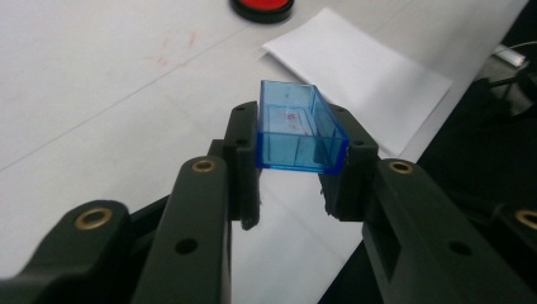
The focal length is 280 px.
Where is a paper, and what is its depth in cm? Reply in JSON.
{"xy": [367, 79], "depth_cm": 25.7}
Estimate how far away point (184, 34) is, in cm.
25.5
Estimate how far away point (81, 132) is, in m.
0.196
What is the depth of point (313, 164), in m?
0.089
